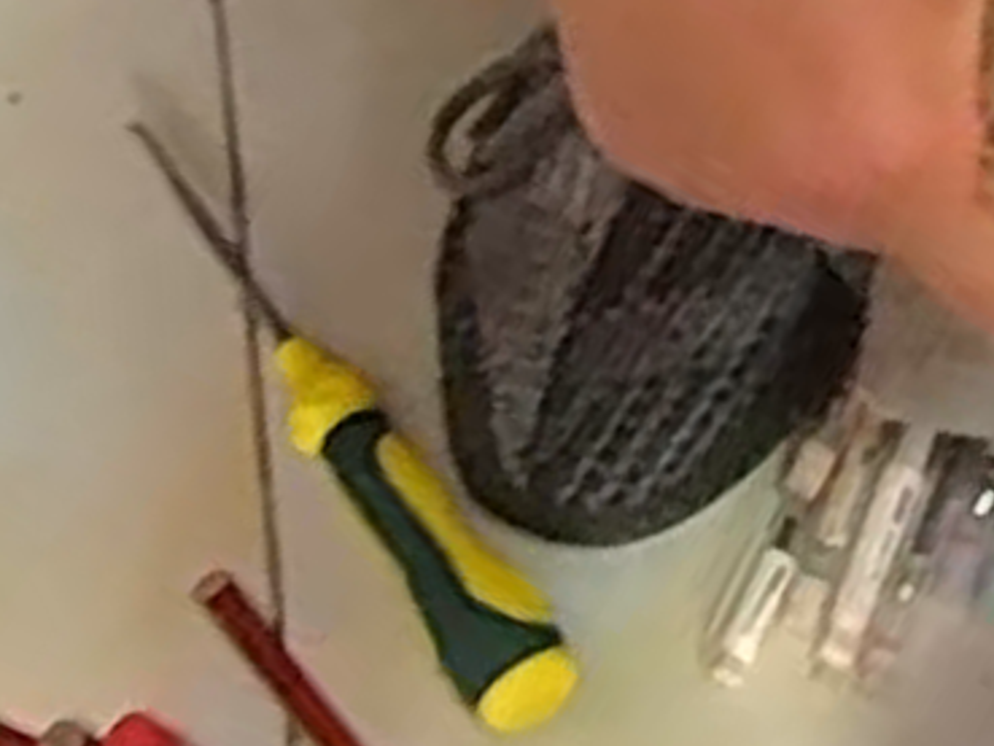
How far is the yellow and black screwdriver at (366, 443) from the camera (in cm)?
52.3
